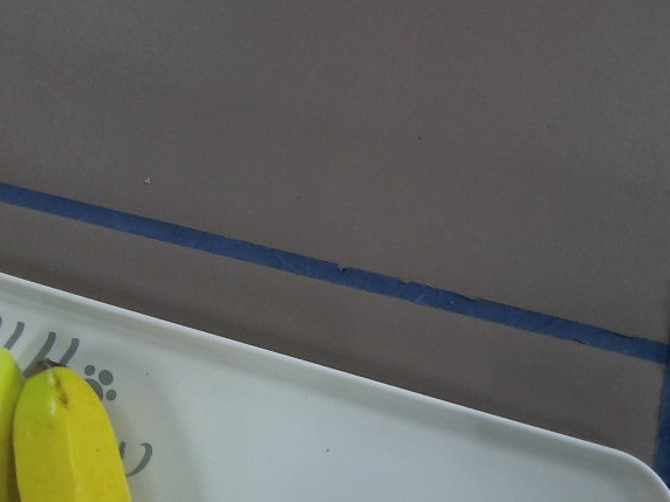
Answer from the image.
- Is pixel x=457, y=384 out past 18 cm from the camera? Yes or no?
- yes
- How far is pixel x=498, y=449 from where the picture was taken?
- The depth is 24.4 cm.
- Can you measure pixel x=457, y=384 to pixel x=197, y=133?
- 18.4 cm
